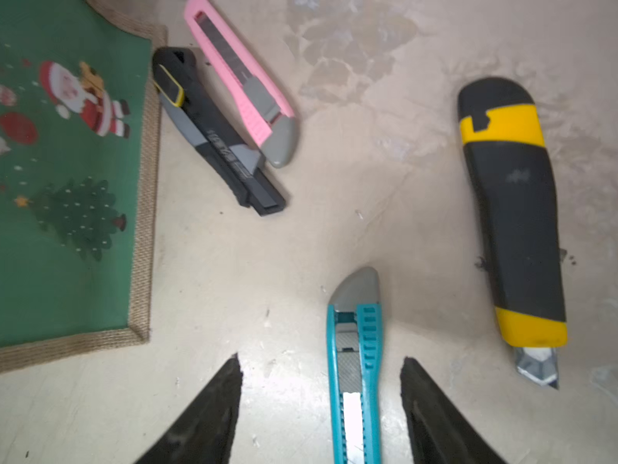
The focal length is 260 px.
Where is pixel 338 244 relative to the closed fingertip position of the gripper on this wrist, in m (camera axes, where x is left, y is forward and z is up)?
(-0.015, 0.080, 0.042)

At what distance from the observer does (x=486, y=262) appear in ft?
0.494

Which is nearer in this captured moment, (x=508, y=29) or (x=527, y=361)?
(x=527, y=361)

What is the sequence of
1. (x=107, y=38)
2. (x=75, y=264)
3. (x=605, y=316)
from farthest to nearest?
(x=107, y=38)
(x=75, y=264)
(x=605, y=316)

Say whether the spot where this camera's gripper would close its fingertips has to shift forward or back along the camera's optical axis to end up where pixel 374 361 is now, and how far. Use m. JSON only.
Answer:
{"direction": "forward", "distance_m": 0.059}

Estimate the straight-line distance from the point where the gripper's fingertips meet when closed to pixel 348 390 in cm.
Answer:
7.5

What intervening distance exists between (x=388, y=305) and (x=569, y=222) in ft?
0.367

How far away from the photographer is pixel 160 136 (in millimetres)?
226

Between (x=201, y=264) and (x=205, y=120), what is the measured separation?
10.1 cm

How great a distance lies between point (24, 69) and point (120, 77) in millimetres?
68

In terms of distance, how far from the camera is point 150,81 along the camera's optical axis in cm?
22.9

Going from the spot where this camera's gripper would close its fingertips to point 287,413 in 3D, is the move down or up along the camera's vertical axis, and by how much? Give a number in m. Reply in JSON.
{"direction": "down", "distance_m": 0.063}

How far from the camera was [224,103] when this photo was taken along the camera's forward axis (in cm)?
21.2

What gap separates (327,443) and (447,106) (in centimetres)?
21.7

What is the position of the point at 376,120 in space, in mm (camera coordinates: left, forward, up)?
(-47, 177, 72)

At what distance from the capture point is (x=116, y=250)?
0.208 meters

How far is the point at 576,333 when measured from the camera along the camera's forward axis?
136 millimetres

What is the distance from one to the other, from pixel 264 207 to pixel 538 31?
204 mm

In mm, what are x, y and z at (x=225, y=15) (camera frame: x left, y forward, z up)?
(69, 220, 169)

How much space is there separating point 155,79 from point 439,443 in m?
0.261

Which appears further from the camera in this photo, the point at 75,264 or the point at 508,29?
the point at 75,264

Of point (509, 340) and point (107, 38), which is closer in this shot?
point (509, 340)

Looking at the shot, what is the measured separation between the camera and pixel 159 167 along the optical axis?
0.223 meters

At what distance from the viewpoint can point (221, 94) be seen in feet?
0.701

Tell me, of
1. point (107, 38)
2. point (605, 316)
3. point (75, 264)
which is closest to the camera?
point (605, 316)

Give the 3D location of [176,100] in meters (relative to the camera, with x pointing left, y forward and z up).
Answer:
(0.098, 0.197, 0.091)

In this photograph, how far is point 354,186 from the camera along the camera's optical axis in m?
0.176
